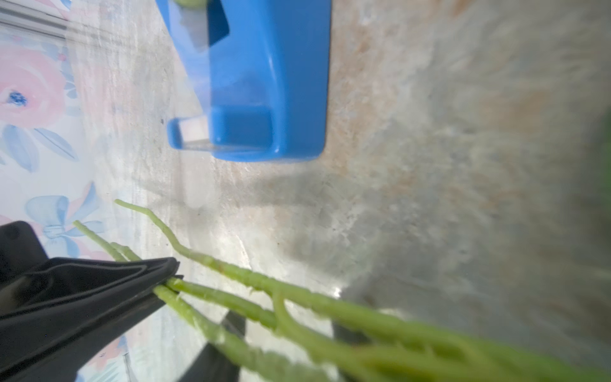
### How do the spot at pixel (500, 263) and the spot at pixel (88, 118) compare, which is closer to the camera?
spot at pixel (500, 263)

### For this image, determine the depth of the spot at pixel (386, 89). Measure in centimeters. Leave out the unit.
7.3

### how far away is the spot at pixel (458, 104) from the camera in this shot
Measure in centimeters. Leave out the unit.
6.2

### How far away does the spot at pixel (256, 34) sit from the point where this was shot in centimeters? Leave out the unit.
6.4

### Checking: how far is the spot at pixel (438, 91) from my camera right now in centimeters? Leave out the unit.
6.4

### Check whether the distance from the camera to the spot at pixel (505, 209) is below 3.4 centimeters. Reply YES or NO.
NO.

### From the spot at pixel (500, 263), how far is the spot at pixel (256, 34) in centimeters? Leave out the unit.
9.5

